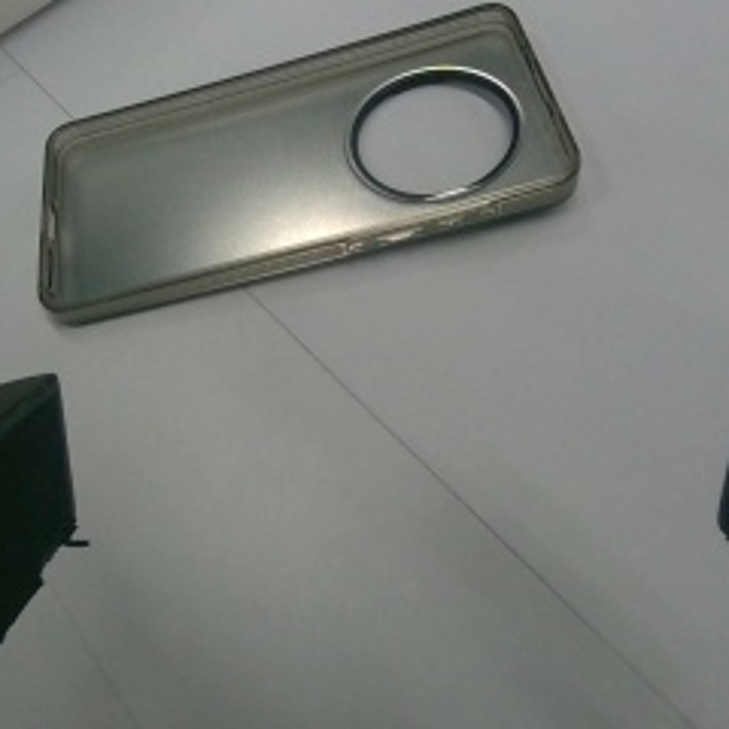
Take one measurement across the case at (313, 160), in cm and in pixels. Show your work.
Actual size: about 17.2 cm
Edge pixels: (42, 233), (552, 96)
Size in the image = sqrt((552 - 42)^2 + (233 - 96)^2) = 528 px
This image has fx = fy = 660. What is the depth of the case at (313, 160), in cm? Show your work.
Depth = focal length * actual size / size in the image = 660 * 17.2 / 528 = 21.5 cm
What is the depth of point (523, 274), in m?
0.188
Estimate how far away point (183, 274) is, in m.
0.201
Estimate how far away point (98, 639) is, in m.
0.165
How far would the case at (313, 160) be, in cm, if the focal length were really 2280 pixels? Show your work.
Depth = focal length * actual size / size in the image = 2280 * 17.2 / 528 = 74.3 cm
